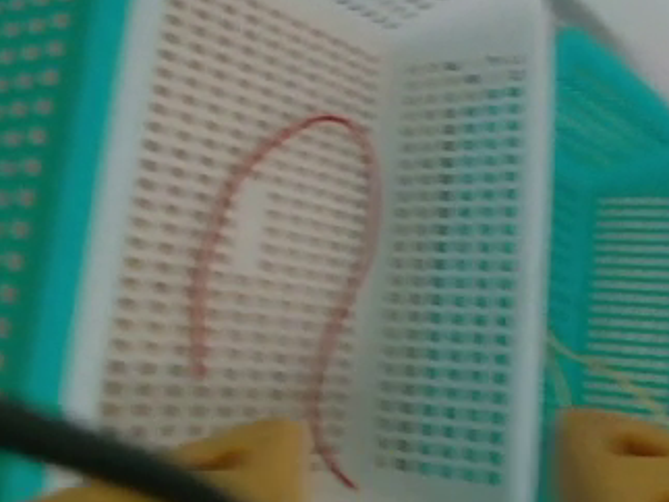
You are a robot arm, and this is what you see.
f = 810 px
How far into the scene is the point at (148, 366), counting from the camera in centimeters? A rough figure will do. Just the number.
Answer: 40
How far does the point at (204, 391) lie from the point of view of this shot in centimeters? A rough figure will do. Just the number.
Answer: 42
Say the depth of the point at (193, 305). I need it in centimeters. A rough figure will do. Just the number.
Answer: 42
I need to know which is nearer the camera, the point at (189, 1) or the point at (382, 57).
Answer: point at (189, 1)
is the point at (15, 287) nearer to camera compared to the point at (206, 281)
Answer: Yes
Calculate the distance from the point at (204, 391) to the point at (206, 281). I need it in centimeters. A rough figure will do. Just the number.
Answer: 5
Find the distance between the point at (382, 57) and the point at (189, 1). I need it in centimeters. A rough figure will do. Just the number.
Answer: 14
